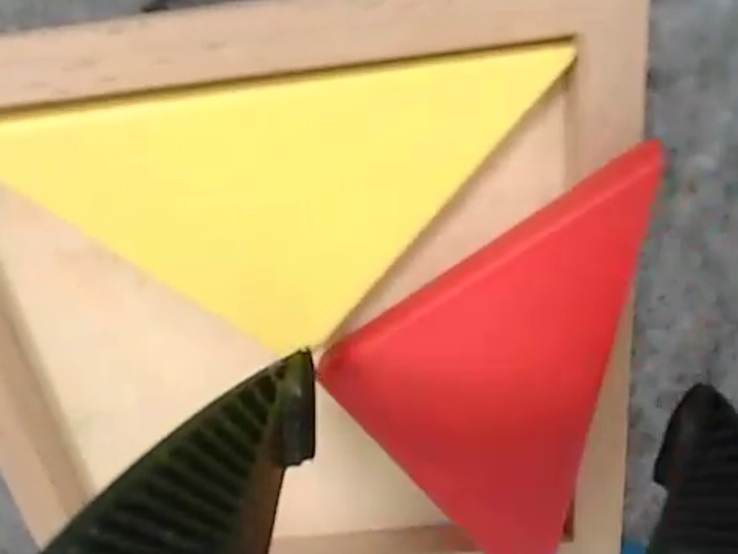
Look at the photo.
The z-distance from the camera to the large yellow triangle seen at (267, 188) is one hundred eighteen millimetres.
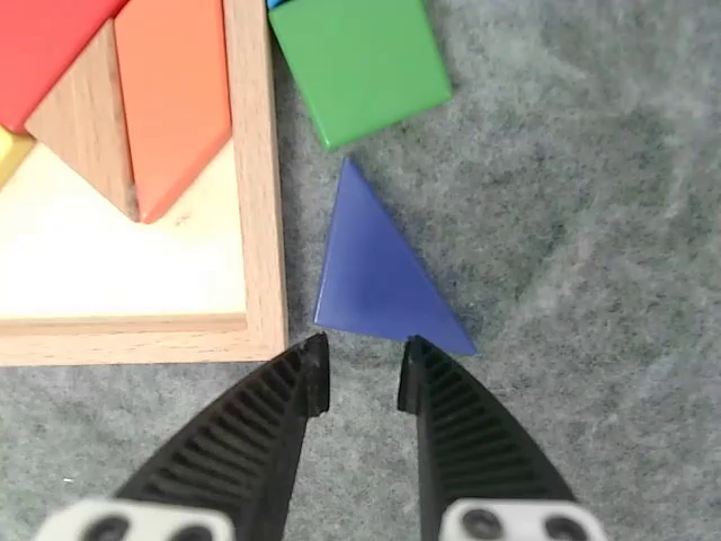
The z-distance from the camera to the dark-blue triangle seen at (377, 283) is one hundred forty-four millimetres.
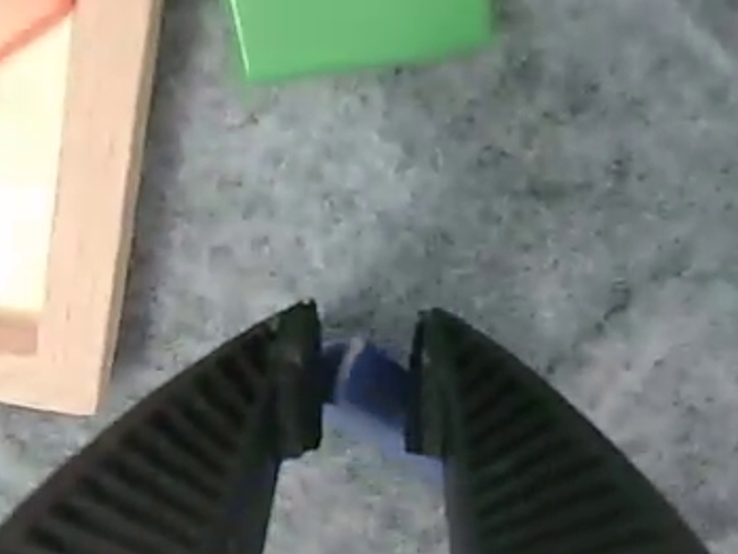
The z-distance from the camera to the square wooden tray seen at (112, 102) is one hundred thirty-one millimetres.
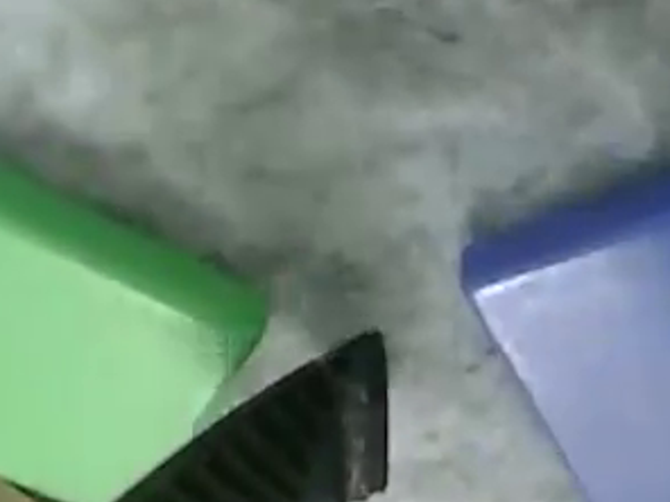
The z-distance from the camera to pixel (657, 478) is one hundred twenty-one millimetres.
